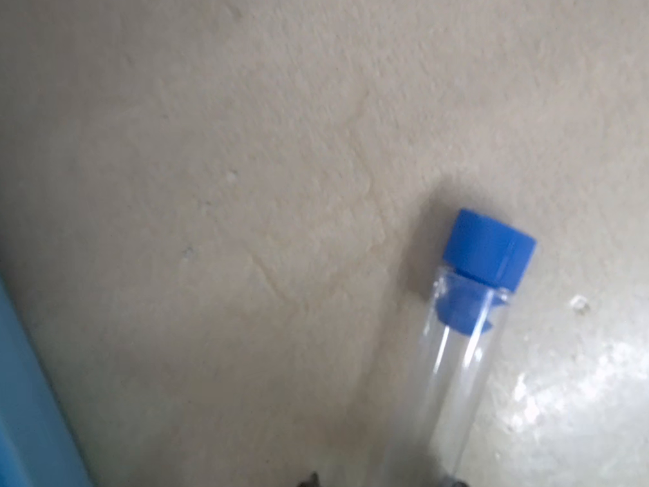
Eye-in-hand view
the blue lid at <487, 251> how wide
A rough figure will do.
1 cm.
